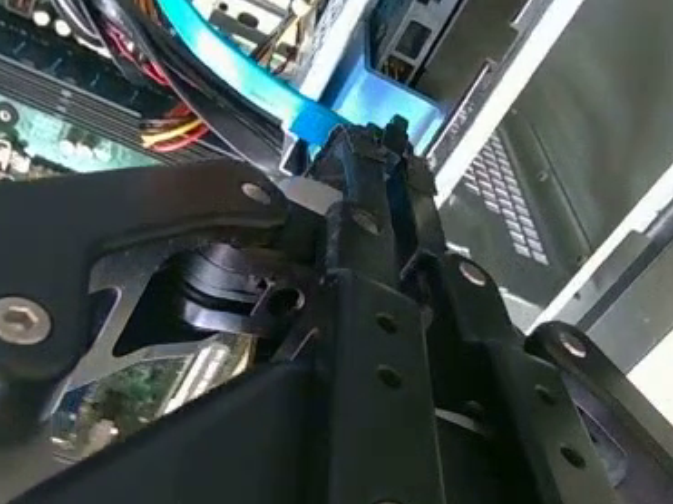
Question: Checking: how far is the point at (528, 140) from the point at (663, 396)? Give it in inches. Format: JSON
Answer: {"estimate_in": 9.4}

Question: Estimate the distance between the camera and the point at (158, 252). Give it in inches. Format: JSON
Answer: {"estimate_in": 3.7}

Question: How far is the point at (158, 252) from the point at (55, 329)? Give it in inches. Format: JSON
Answer: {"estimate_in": 1.0}

